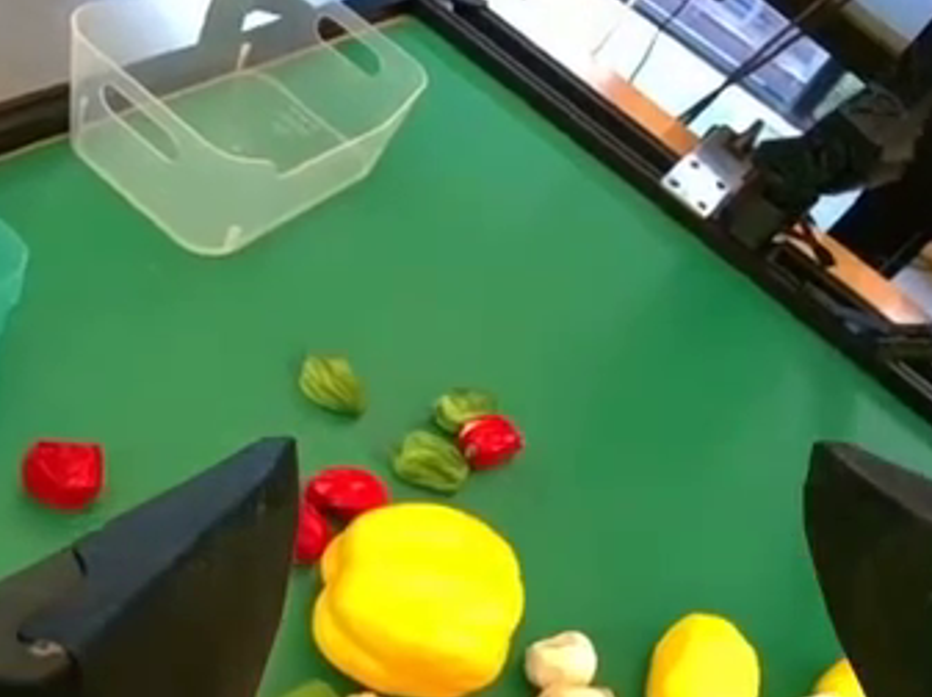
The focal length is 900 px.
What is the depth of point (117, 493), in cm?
39.8
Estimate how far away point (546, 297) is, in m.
0.62
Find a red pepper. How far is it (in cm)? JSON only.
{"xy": [347, 490], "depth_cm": 42.7}
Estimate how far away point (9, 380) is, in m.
0.41
